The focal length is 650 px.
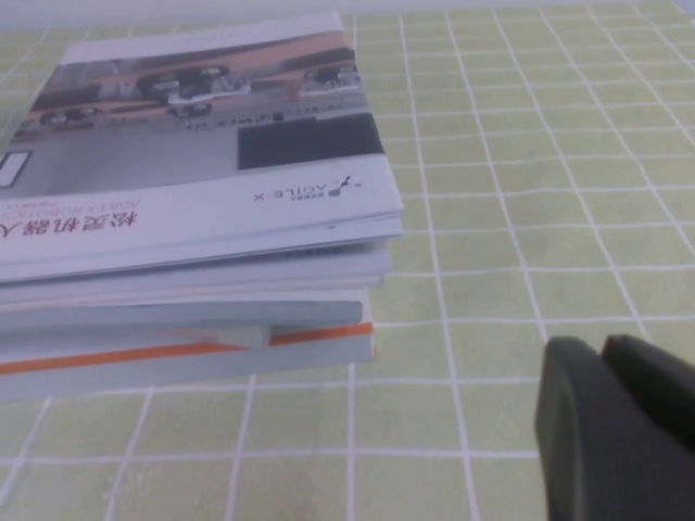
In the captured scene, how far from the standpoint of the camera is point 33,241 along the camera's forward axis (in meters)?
0.31

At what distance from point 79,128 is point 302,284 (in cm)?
19.8

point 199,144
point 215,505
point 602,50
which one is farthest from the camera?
point 602,50

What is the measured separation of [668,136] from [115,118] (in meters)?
0.39

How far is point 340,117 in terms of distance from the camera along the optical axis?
1.249 ft

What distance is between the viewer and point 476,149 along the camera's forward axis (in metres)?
0.48

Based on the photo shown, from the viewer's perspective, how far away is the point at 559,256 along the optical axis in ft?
1.25

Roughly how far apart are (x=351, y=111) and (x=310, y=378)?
0.16m

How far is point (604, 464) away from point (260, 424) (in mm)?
238

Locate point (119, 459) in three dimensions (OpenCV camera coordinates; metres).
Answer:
(-0.095, 0.083, 0.287)

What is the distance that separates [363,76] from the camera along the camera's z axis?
594mm

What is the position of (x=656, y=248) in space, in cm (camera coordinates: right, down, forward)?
(18.4, -1.2, 38.3)

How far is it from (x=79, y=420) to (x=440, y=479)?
165 mm

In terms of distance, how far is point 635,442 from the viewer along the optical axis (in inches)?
3.11

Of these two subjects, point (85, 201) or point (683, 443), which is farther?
point (85, 201)

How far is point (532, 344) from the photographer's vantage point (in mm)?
328

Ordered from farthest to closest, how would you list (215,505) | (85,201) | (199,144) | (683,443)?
(199,144), (85,201), (215,505), (683,443)

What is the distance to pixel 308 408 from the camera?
30.3 centimetres

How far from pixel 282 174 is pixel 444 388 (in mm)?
135

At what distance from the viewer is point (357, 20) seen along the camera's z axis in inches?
27.88

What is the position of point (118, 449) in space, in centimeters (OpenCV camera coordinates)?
(-9.7, 8.0, 29.1)

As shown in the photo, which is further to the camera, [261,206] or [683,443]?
[261,206]
